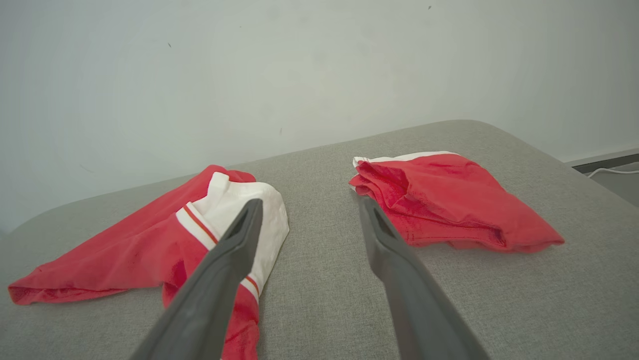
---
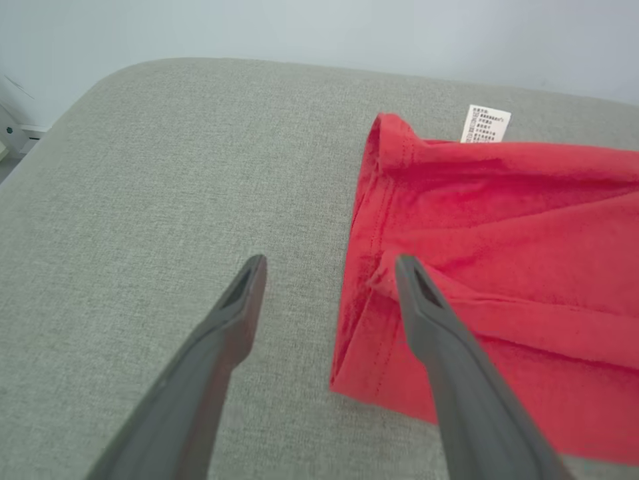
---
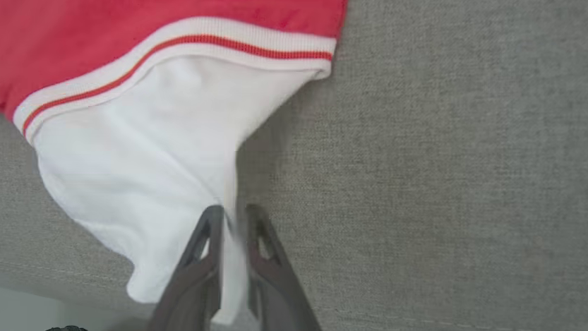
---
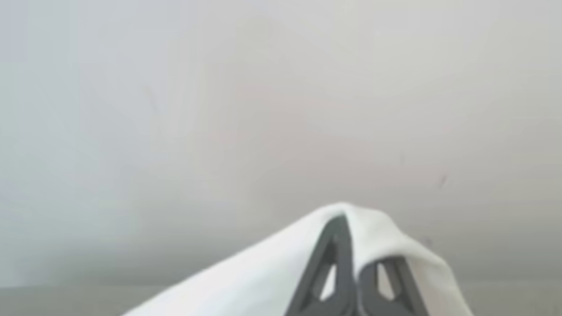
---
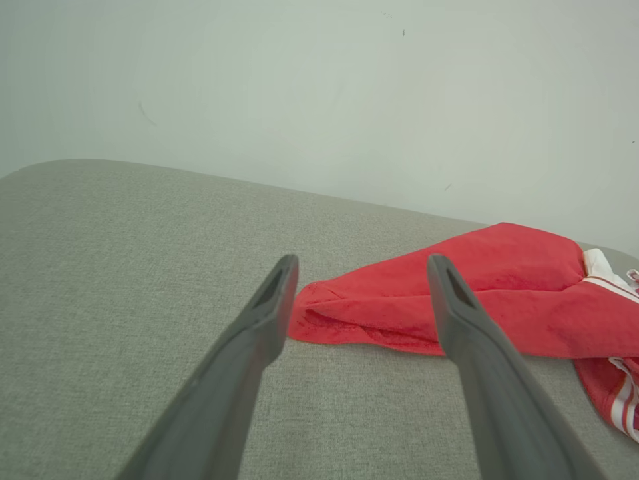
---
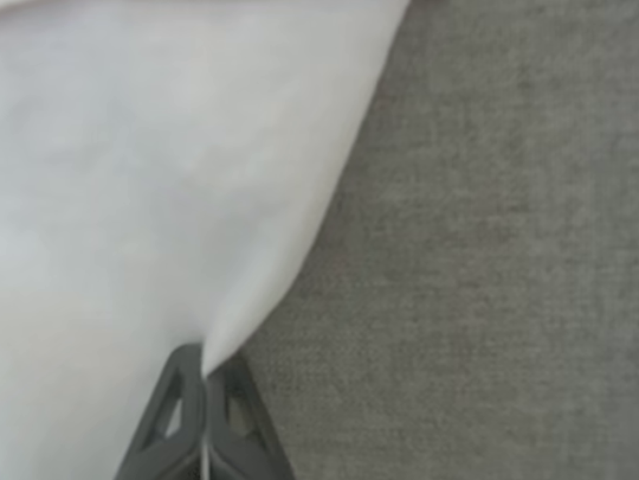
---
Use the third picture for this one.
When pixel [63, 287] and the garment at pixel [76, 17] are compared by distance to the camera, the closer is the garment at pixel [76, 17].
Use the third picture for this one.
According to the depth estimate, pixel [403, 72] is 12.9 centimetres from the camera.
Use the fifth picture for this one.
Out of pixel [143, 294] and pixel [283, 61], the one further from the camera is pixel [283, 61].
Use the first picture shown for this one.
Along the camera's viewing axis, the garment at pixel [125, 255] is 24.3 centimetres out.
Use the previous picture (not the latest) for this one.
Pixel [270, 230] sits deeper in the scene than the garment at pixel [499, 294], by 9.4 centimetres.
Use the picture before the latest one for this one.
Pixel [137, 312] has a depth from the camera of 24.6 centimetres.
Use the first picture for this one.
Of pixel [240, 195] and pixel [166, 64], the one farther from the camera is pixel [166, 64].
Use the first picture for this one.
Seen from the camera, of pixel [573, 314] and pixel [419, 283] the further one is pixel [573, 314].
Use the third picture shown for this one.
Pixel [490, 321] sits 13.3 centimetres from the camera.
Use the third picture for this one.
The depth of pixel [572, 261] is 11.7 centimetres.
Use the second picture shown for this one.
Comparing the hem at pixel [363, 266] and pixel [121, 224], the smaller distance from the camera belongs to the hem at pixel [363, 266].
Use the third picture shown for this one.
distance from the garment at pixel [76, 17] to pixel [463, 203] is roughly 18.8 centimetres
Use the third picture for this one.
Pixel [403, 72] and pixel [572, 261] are 8.0 centimetres apart.
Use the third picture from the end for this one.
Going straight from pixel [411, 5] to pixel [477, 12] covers 5.0 centimetres.
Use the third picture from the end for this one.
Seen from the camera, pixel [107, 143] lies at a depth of 60.4 centimetres.
